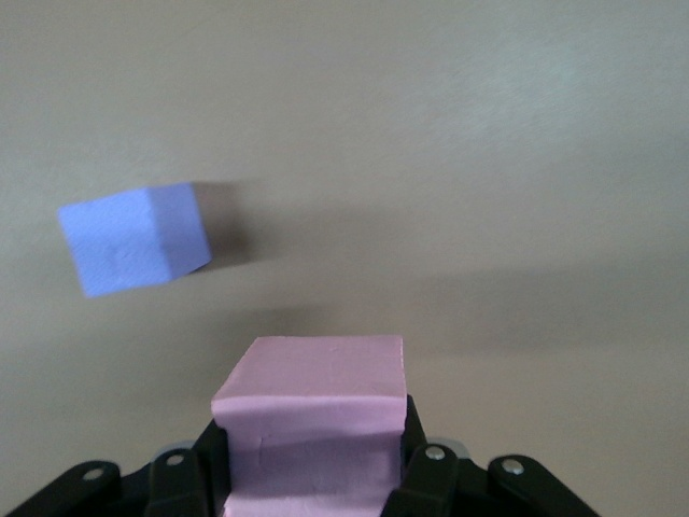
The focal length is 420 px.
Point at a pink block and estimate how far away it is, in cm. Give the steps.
Position in the image: (309, 408)
Opposite edges: (222, 426), (403, 426)
Size in the image = 403 − 222 = 181 px
True size ≈ 5.7 cm
Distance = focal length × true size / size in the image = 420 × 5.7 / 181 = 13.2 cm
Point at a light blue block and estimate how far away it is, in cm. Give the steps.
Position in the image: (140, 237)
Opposite edges: (72, 254), (201, 223)
Size in the image = √((201 − 72)² + (254 − 223)²) = 133 px
True size ≈ 8.1 cm
Distance = focal length × true size / size in the image = 420 × 8.1 / 133 = 25.6 cm
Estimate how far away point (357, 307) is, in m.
0.304
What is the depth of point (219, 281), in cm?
30.8
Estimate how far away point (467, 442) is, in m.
0.322
